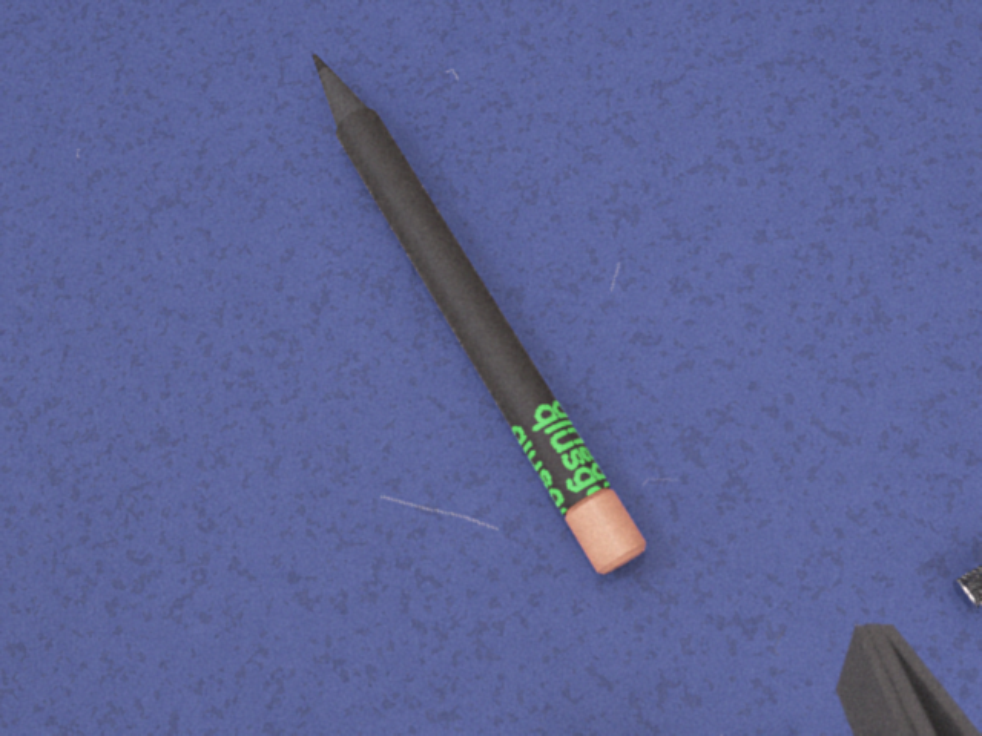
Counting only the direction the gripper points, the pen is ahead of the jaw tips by eighty-eight millimetres.
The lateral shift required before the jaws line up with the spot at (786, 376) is sixty-eight millimetres right.
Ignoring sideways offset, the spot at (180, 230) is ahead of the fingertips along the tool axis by one hundred twenty-seven millimetres.
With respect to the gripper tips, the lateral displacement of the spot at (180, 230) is sixty-four millimetres left.
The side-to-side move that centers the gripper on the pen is eight millimetres right.
